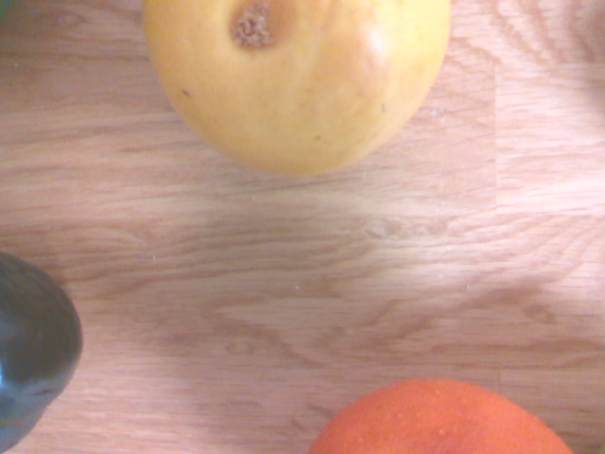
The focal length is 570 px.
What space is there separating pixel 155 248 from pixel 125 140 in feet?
0.121

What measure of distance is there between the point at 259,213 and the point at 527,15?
10.5 cm

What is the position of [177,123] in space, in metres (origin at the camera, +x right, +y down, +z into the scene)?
(-0.041, -0.032, 0.188)

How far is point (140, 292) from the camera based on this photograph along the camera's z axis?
194 mm

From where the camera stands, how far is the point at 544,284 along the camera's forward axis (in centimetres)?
18.7

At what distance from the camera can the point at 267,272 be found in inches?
7.55

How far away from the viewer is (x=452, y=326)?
19.0 centimetres

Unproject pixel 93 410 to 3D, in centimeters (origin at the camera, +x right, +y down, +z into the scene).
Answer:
(-7.2, 6.5, 19.8)

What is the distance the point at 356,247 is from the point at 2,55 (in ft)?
0.431

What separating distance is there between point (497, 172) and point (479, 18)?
0.160 feet

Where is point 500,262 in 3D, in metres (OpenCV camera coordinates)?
(0.064, 0.013, 0.188)

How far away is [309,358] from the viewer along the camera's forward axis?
194mm

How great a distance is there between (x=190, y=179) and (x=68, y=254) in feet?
0.159

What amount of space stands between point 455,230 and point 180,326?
0.097 meters

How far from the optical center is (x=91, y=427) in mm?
199

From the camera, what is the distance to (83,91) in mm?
188

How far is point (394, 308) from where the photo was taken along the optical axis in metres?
0.192

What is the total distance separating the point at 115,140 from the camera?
18.9 centimetres
